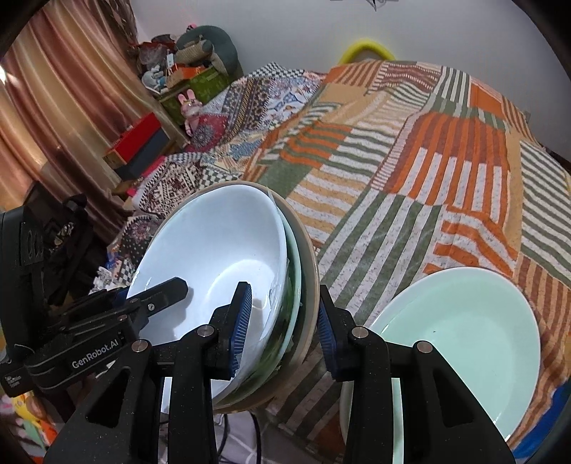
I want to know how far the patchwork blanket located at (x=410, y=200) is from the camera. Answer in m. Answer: That's 0.214 metres.
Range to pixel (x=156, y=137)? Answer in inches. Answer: Depth: 31.6 inches.
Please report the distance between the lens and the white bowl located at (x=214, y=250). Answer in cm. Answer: I'd say 16.6 centimetres.
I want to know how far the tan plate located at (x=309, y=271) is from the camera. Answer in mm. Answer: 104 millimetres, roughly.
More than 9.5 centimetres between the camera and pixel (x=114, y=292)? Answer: Yes.
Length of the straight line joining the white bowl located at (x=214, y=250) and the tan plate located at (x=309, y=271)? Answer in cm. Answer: Best guess: 9.0 centimetres.
